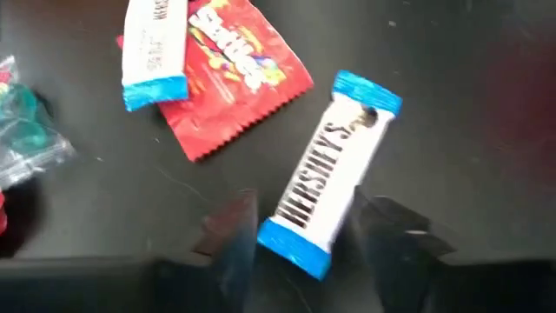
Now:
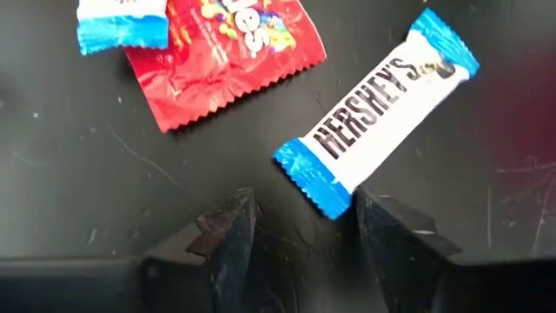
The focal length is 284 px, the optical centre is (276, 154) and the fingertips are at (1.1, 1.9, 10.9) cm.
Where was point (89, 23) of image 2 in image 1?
[131, 88]
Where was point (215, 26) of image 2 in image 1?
[222, 74]
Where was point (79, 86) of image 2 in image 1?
[127, 134]
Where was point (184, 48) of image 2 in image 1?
[200, 94]
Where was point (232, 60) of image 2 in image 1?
[237, 98]
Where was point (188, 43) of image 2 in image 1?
[202, 91]
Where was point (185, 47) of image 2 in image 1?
[201, 94]
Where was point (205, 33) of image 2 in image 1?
[214, 80]
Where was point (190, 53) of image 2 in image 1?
[205, 98]
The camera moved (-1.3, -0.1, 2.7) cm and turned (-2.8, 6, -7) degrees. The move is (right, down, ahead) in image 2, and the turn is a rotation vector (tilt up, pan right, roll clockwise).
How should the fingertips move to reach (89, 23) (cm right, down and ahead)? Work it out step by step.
Same point in image 1: (131, 88)
Lens distortion: small
Corrected for the turn = (131, 88) rotated by (2.8, -6, 7) degrees = (100, 48)
Disparity in y = 48 - 23 = 25 px
Pixels from centre = 48 - 154 = -106 px
Depth = (focal length · move down - pixels from centre · move ahead) / disparity = (284 · (-0.1) - (-106) · 2.7) / 25 = (-28.4 - (-286.2)) / 25 = 257.8 / 25 = 10.3 cm
Right of the camera = (x - centre x) · depth / focal length = (89 - 276) · 10.3 / 284 = -6.8 cm
Down from the camera = (y - centre y) · depth / focal length = (23 - 154) · 10.3 / 284 = -4.8 cm
From the fingertips = (right, down, depth) - fingertips = (-6.8, -4.8, 10.3) - (1.1, 1.9, 10.9) = (-7.9, -6.7, -0.6) cm
Between the fingers? no
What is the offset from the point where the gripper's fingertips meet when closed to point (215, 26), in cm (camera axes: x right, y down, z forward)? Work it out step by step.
Same point in image 1: (222, 74)
Lens distortion: small
Corrected for the turn = (222, 74) rotated by (2.8, -6, 7) degrees = (201, 49)
Disparity in y = 49 - 26 = 23 px
Pixels from centre = 49 - 154 = -105 px
Depth = (focal length · move down - pixels from centre · move ahead) / disparity = (284 · (-0.1) - (-105) · 2.7) / 23 = (-28.4 - (-283.5)) / 23 = 255.1 / 23 = 11.1 cm
Right of the camera = (x - centre x) · depth / focal length = (215 - 276) · 11.1 / 284 = -2.4 cm
Down from the camera = (y - centre y) · depth / focal length = (26 - 154) · 11.1 / 284 = -5.0 cm
From the fingertips = (right, down, depth) - fingertips = (-2.4, -5.0, 11.1) - (1.1, 1.9, 10.9) = (-3.5, -6.9, 0.2) cm
Between the fingers? no
